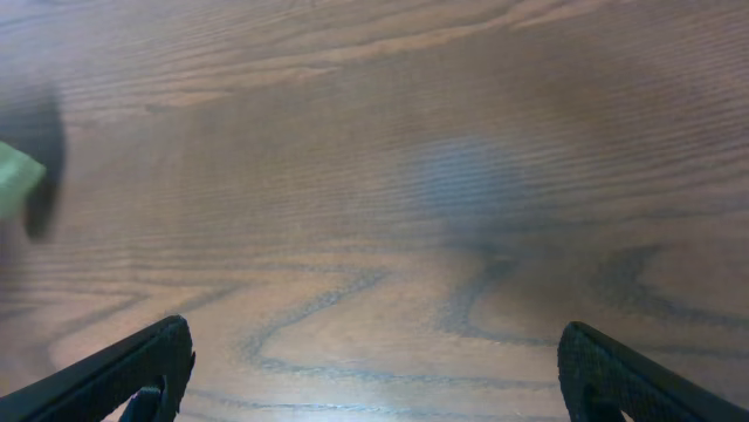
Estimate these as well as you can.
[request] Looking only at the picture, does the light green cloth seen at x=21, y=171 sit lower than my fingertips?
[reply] no
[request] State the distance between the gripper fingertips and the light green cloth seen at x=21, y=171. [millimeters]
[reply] 426mm
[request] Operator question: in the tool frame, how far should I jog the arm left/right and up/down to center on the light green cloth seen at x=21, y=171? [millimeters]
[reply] left by 332mm; down by 44mm
